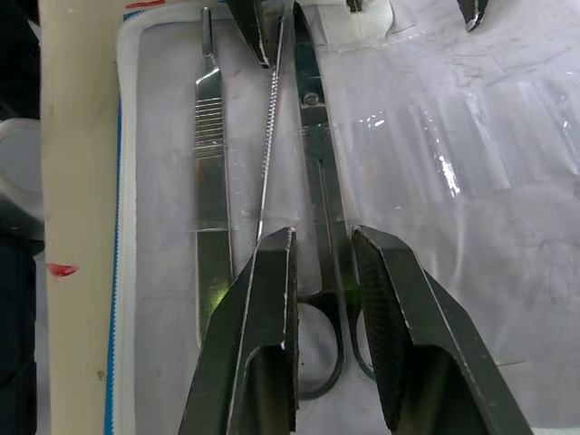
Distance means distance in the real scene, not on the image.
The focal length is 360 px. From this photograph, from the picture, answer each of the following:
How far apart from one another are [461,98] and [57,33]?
0.15m

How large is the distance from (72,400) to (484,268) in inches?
4.49

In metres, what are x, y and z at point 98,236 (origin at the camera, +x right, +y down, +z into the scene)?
(-0.058, 0.007, 0.106)

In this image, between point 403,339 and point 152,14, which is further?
point 152,14

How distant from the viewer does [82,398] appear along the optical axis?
9.2 centimetres

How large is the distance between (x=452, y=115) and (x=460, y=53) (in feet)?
0.08

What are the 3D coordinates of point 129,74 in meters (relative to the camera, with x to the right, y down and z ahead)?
(-0.056, -0.048, 0.122)

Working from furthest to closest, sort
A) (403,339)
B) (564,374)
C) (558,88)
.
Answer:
(558,88) → (564,374) → (403,339)

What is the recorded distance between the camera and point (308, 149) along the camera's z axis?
0.11 m

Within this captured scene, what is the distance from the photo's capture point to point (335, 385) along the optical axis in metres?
0.09

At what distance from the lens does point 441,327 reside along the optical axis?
6.2cm

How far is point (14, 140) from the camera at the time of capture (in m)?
0.25

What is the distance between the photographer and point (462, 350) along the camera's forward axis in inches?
2.30

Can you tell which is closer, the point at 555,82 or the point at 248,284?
the point at 248,284

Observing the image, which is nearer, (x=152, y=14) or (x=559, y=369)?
(x=559, y=369)

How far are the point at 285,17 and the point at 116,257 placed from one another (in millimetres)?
98

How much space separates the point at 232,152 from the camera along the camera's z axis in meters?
0.11

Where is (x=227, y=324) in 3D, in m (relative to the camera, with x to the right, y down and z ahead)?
(-0.011, 0.020, 0.064)

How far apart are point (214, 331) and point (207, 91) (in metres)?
0.08

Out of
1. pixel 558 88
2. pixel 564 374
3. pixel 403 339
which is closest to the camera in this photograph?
pixel 403 339

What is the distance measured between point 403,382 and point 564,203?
7.3cm

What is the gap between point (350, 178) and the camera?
0.341 feet

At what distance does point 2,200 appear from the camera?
0.22 meters
